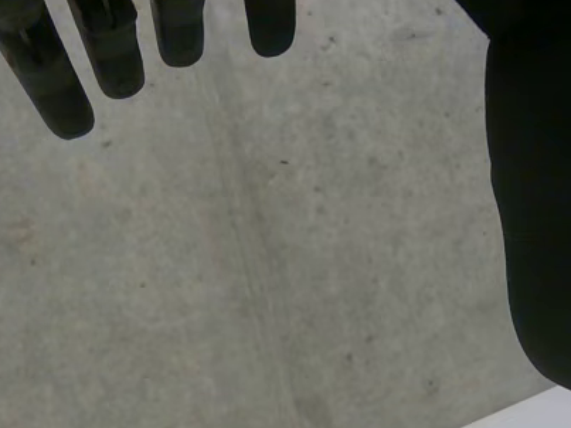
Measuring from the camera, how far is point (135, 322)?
2.137 ft

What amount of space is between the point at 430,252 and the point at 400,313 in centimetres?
9.9

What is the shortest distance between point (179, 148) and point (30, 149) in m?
0.167

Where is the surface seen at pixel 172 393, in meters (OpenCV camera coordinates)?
(-0.137, 0.217, 0.655)

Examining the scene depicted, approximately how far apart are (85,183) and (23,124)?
9.2cm

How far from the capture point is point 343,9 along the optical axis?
786mm

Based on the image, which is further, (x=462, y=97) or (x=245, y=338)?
(x=462, y=97)

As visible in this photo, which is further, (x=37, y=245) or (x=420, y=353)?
(x=420, y=353)

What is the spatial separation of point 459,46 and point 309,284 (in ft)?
1.392

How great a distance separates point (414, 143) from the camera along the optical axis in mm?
801

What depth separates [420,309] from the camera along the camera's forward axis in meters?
0.778

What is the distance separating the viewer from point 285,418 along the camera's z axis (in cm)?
69.7

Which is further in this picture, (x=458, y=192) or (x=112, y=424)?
(x=458, y=192)

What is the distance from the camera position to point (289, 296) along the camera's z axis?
0.717m

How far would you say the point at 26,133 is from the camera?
63.6 cm

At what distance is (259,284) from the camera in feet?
2.317

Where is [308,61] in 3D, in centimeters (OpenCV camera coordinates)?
(3.0, -20.0, 76.0)

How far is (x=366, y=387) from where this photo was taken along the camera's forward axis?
2.422 feet

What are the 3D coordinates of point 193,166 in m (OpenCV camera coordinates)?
(-0.113, -0.057, 0.694)

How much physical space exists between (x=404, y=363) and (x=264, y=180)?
319 mm

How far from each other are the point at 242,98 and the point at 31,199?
28.1cm
